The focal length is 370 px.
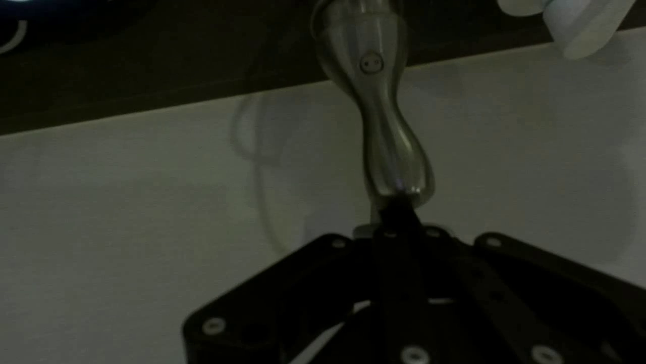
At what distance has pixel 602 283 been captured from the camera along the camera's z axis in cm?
10.0

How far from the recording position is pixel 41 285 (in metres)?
0.29

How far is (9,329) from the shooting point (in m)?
0.28

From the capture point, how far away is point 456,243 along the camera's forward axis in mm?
124

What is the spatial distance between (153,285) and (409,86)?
0.26m

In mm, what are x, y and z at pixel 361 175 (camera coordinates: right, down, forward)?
(29, -6, 296)

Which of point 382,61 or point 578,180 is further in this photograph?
point 578,180

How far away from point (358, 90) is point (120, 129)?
0.23 m

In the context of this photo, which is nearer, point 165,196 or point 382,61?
point 382,61

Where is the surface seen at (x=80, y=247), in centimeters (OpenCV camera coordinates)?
(-19.3, 5.1, 29.2)

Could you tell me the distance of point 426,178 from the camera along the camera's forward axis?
0.501 ft

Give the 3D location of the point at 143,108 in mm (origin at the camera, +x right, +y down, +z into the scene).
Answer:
(-151, -61, 307)

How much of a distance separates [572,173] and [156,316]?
340 millimetres

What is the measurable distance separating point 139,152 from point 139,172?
16 millimetres

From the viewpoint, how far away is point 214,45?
1.001ft

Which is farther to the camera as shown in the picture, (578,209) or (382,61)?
(578,209)

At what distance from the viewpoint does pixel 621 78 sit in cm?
29.6

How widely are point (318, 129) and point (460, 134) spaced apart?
0.374 feet

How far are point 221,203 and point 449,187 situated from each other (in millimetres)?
181

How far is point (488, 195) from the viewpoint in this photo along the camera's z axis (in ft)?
0.95

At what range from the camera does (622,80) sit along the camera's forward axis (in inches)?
11.64
